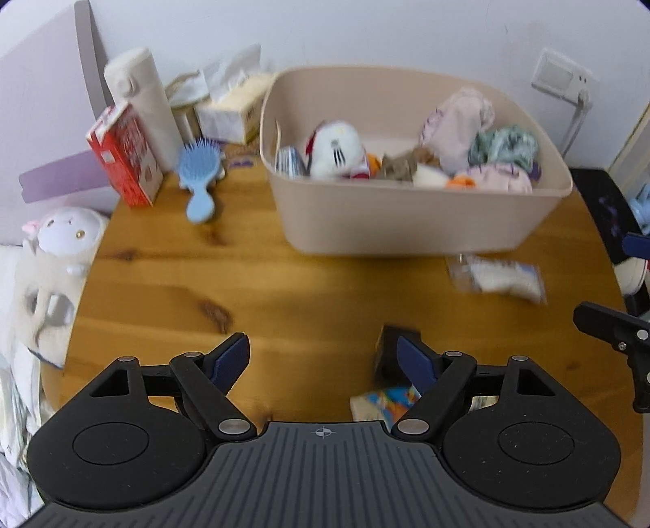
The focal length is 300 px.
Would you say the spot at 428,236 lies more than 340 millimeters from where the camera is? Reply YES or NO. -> NO
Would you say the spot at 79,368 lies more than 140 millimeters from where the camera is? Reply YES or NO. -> YES
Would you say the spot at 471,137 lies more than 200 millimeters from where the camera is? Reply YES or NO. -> YES
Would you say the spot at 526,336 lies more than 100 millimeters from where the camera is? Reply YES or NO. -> YES
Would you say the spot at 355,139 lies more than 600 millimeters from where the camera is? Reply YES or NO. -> NO
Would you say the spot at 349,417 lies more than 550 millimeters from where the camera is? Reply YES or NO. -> NO
